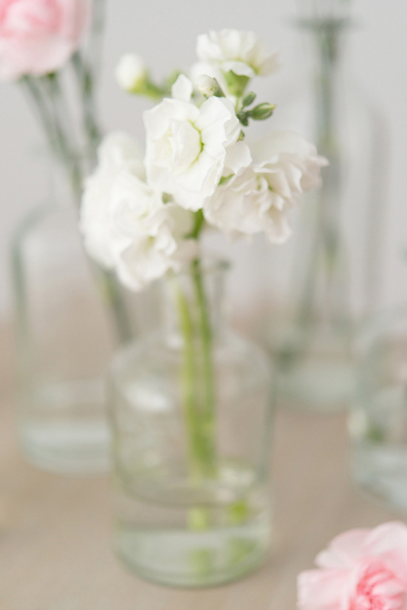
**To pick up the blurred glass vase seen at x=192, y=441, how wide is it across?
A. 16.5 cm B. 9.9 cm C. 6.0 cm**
C

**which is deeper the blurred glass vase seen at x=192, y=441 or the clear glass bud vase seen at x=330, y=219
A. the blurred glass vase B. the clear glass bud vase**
B

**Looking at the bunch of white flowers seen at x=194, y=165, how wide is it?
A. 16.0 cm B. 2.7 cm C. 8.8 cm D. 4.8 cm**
C

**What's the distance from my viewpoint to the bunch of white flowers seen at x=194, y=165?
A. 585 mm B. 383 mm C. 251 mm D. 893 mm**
B

